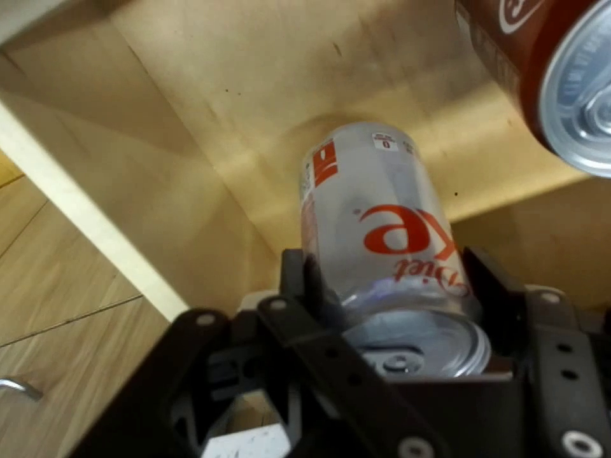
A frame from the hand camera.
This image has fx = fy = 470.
1. Tell me if the Diet Coke can at pixel (x=381, y=222) is farther away than pixel (x=600, y=151).
Yes
2. Tell me if pixel (x=34, y=319) is farther away than pixel (x=225, y=138).
Yes
3. Tell me if pixel (x=99, y=48) is farther away than the drawer at pixel (x=244, y=95).
No
4. Tell me if pixel (x=501, y=280) is farther away than pixel (x=327, y=339).
Yes
5. Find the real distance, not the image one, between the drawer at pixel (x=244, y=95) and the Diet Coke can at pixel (x=381, y=222).
11.4 cm
